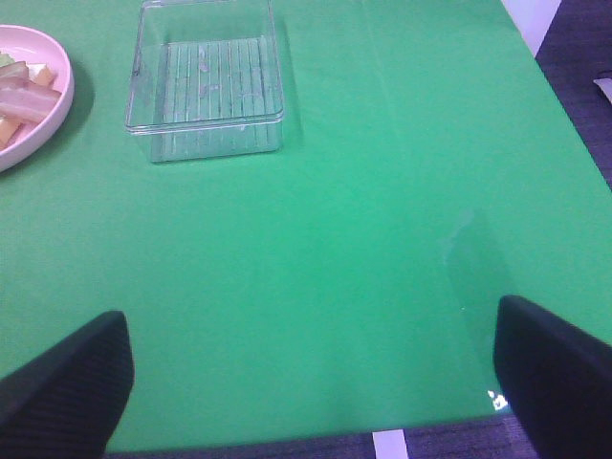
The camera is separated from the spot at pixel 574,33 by 1642 mm.
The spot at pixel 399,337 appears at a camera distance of 337 mm.
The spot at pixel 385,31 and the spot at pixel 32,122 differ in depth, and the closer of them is the spot at pixel 32,122.
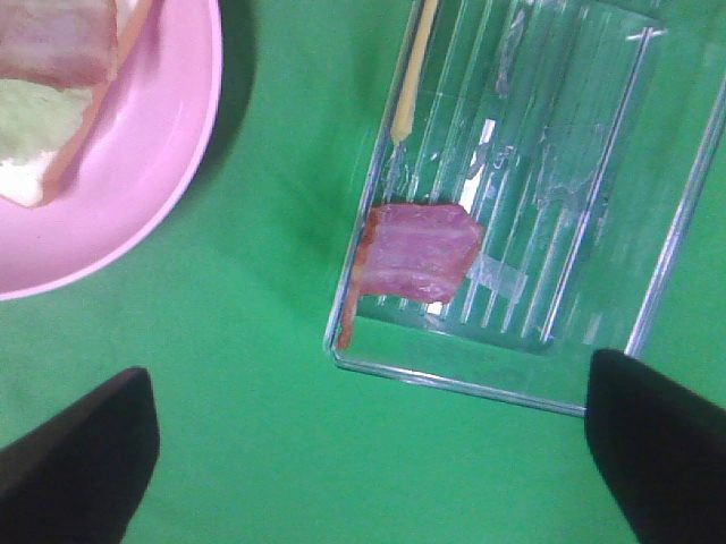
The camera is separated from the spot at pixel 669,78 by 275 mm.
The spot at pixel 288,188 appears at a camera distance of 264 mm.
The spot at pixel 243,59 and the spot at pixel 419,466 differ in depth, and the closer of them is the spot at pixel 243,59.
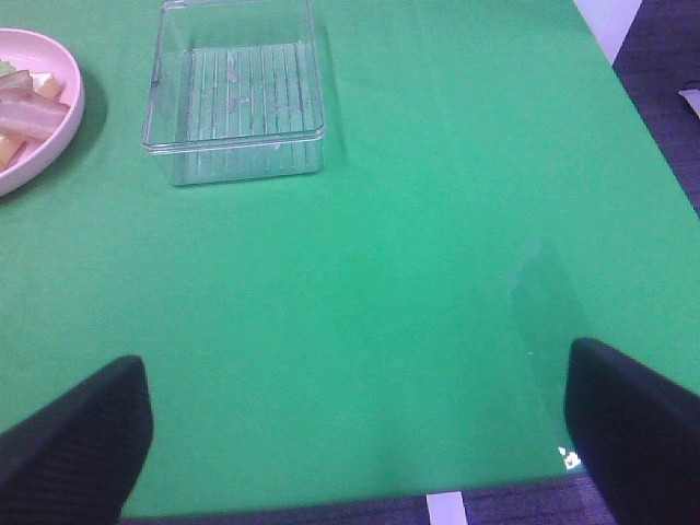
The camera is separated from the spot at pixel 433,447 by 316 mm.
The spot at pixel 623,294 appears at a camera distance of 372 mm.
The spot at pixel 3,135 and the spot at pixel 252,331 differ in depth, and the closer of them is the spot at pixel 252,331.
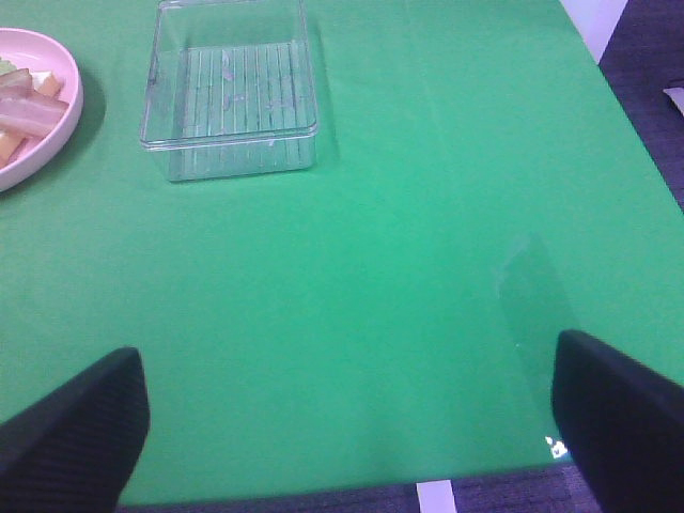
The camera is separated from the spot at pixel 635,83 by 1523 mm.
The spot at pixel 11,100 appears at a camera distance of 438 mm.
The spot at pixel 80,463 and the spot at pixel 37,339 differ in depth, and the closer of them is the spot at pixel 80,463.
